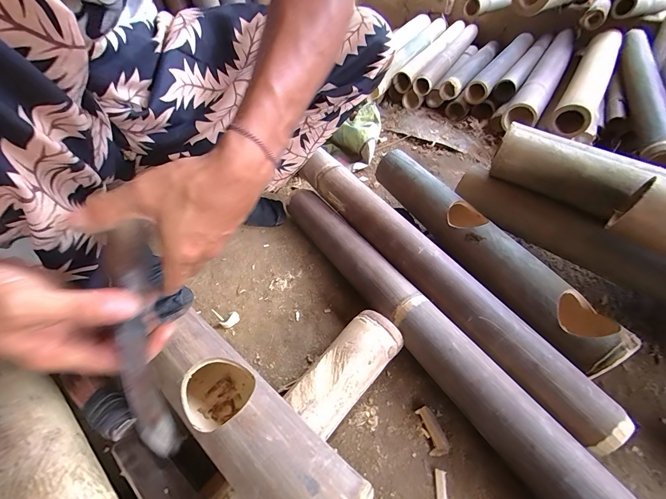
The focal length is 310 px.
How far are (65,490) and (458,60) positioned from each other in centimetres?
140.9

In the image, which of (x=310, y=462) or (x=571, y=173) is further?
(x=571, y=173)

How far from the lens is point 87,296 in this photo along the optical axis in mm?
203

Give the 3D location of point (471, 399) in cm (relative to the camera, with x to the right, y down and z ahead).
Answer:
(15.5, 16.8, 35.0)

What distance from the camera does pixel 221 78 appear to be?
1.386ft

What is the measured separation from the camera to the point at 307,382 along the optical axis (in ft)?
1.21

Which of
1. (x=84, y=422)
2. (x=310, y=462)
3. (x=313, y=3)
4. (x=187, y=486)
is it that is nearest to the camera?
(x=313, y=3)

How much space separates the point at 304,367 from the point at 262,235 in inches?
10.65

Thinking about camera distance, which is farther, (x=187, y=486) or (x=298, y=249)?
(x=298, y=249)

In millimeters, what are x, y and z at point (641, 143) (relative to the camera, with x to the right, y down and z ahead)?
(746, -255, 752)

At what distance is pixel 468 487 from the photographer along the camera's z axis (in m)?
0.34

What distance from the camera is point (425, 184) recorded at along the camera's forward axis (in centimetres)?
55.8

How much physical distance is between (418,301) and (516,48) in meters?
0.97

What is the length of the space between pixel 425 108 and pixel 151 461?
102.2cm

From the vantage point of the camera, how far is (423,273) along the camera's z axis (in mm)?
449

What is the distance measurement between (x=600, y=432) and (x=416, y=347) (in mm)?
201

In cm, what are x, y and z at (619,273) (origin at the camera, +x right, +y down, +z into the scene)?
(43.6, 3.7, 47.4)

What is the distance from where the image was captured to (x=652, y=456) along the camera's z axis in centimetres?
35.9

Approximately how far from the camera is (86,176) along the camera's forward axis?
0.26 m

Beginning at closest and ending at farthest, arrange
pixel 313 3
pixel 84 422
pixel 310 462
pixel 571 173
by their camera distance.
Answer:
pixel 313 3 < pixel 310 462 < pixel 84 422 < pixel 571 173

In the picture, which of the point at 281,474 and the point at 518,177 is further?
the point at 518,177

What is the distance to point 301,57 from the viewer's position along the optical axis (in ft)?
0.78

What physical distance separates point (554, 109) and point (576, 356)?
60.7 cm
